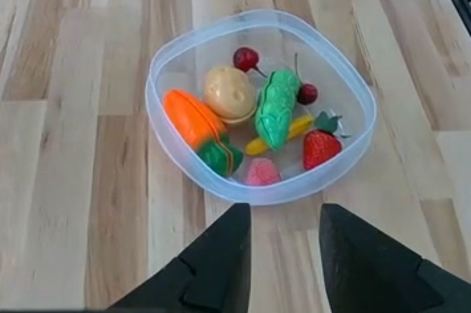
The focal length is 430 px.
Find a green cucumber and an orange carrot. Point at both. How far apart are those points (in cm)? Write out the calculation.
Green cucumber: pixel (277, 105), depth ~ 35.0 cm
Orange carrot: pixel (187, 118), depth ~ 33.5 cm
Difference in the image plane ~ 7.2 cm
Depth difference = 35.0 - 33.5 = 1.5 cm
Straight-line distance = sqrt(difference in the image plane**2 + depth difference**2) = sqrt(7.2**2 + 1.5**2) = 7.4 cm
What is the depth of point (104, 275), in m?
0.306
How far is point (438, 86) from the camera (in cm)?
45.2
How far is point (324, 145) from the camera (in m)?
0.352
